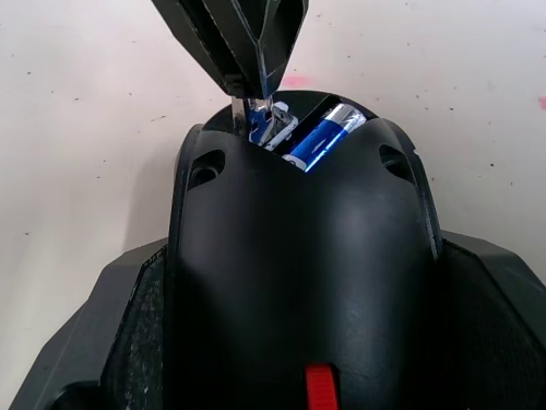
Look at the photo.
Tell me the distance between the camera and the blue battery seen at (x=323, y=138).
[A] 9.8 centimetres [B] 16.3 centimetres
[A]
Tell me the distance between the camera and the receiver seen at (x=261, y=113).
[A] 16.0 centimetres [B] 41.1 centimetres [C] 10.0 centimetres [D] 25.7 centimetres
[C]
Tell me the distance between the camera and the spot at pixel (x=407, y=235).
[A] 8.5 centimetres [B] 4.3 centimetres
[A]
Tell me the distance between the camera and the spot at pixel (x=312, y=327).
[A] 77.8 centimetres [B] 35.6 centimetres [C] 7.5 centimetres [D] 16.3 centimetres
[C]
